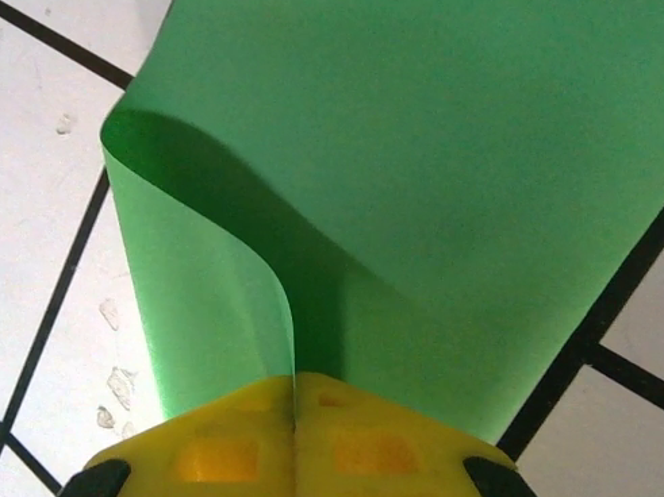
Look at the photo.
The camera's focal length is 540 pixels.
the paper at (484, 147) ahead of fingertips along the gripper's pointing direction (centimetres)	1.7
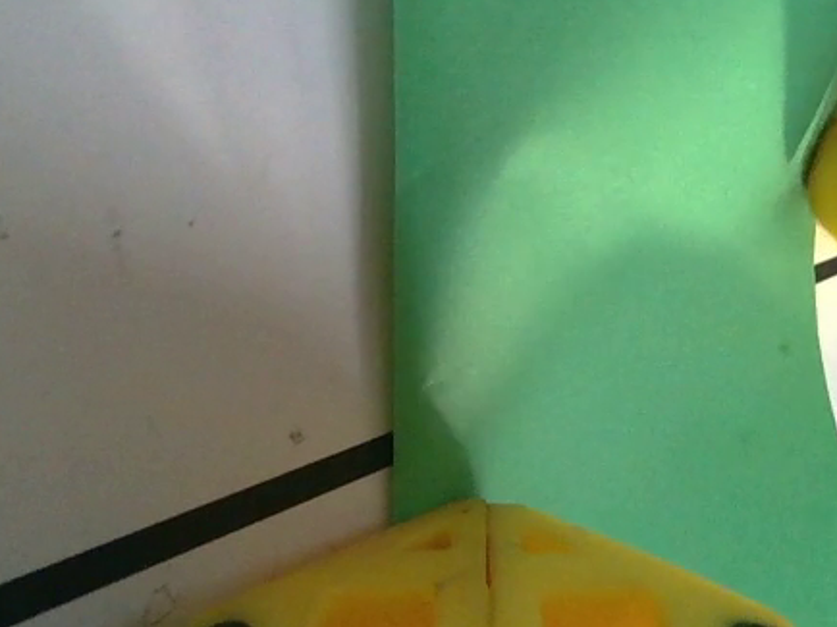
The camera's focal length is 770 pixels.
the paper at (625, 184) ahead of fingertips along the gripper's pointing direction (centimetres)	2.6
